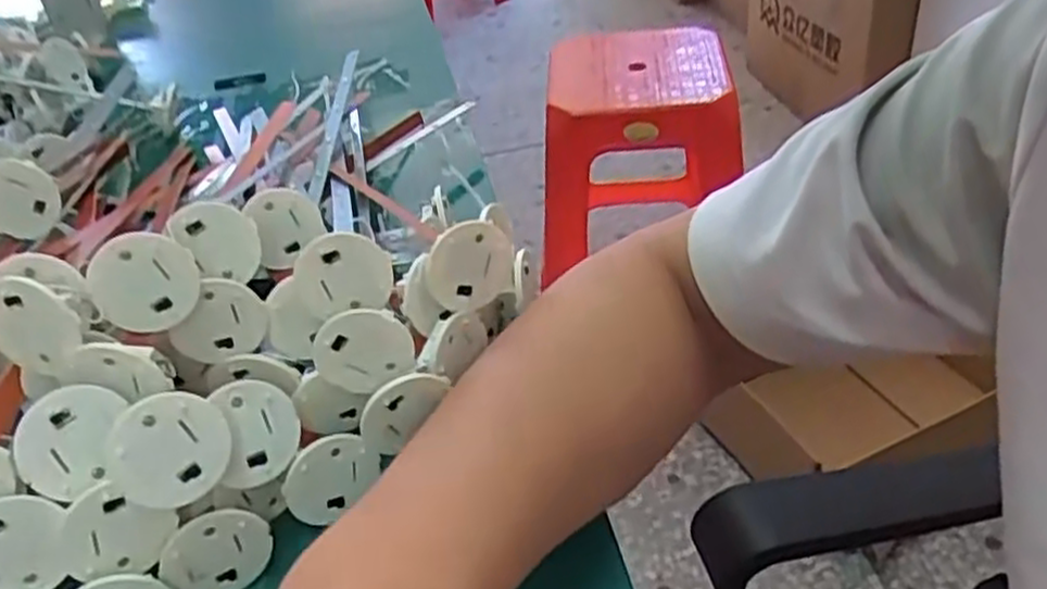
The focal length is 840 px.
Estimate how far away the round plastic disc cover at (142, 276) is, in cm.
32.0
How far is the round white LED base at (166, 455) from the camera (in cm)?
28.4
